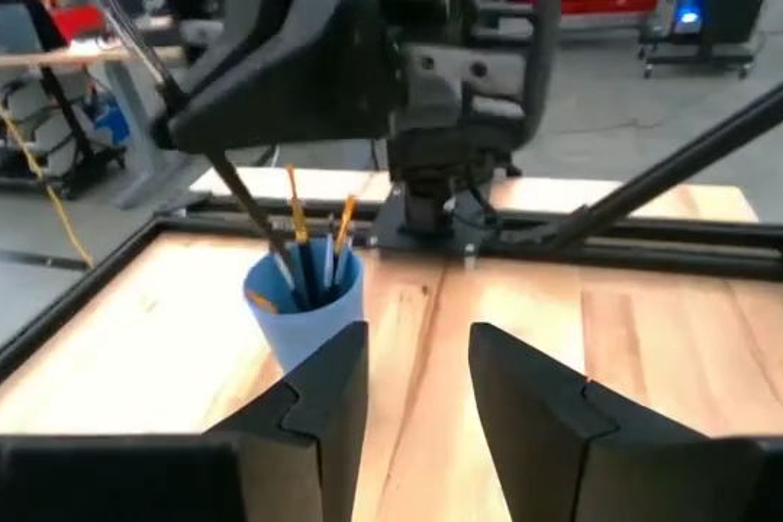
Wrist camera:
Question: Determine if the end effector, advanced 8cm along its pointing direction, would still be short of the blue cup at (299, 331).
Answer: Yes.

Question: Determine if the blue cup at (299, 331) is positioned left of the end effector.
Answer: Yes.

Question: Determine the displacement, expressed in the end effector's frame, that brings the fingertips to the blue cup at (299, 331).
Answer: 6.5cm to the left, then 9.4cm down, then 18.5cm forward.

